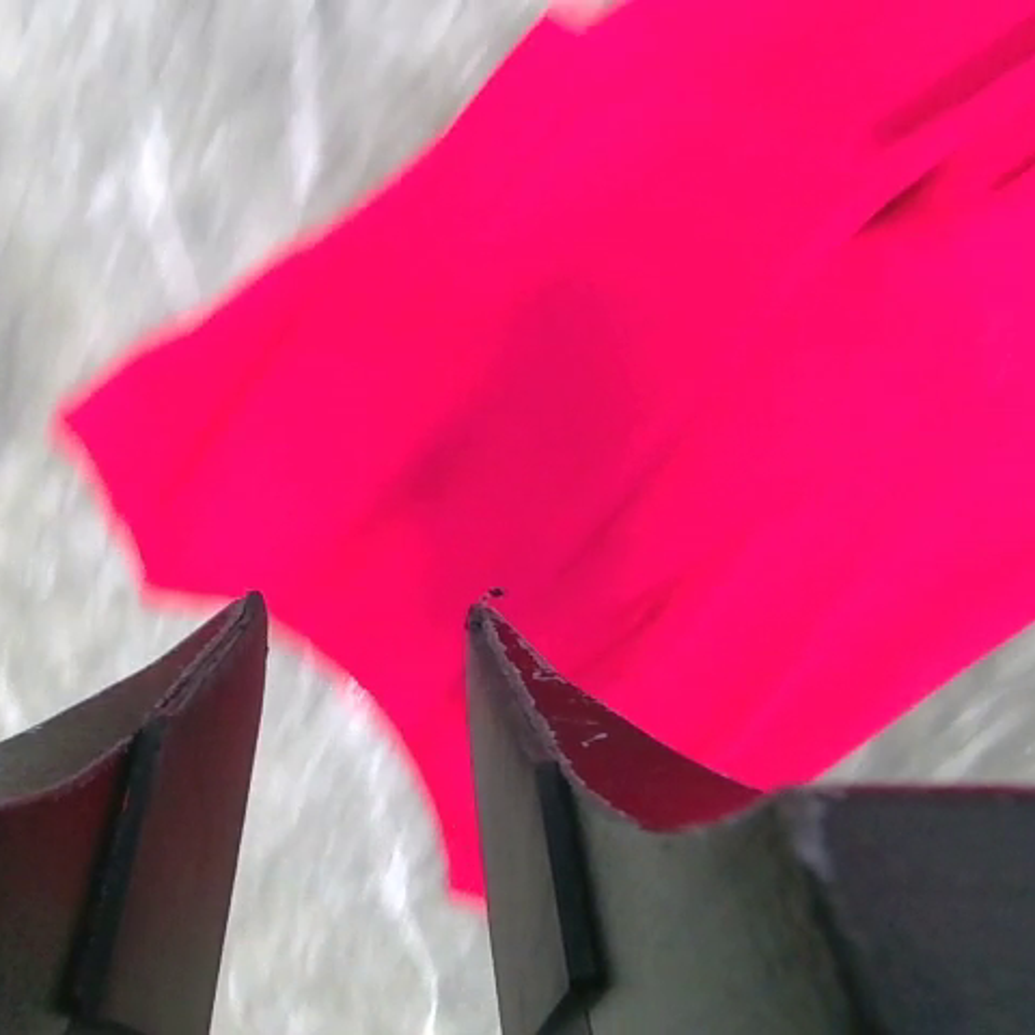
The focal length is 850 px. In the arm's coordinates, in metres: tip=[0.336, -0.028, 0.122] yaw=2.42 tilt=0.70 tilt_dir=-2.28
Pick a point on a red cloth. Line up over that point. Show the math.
Red cloth: pixel (699, 356)
Spot straight below the gripper: (386, 519)
Error right in the image ≈ 0.087 m
Error up in the image ≈ 0.048 m
Image right, in the arm's axes = (cos(yaw), sin(yaw)) = (cos(2.42), sin(2.42)) = (-0.751, 0.661)
Image up, in the arm's axes = (-sin(yaw), cos(yaw)) = (-0.661, -0.751)
Move = error right * image right + error up * image up = 0.087 * (-0.751, 0.661) + 0.048 * (-0.661, -0.751) = (-0.097, 0.021) m
New position = tip + move = (0.336, -0.028) + (-0.097, 0.021) = (0.239, -0.007) m
Distance to move = sqrt((-0.097)^2 + 0.021^2) = 0.099 m
Lined up before the move (within 0.02 m)? 0.099 >= 0.02, so no
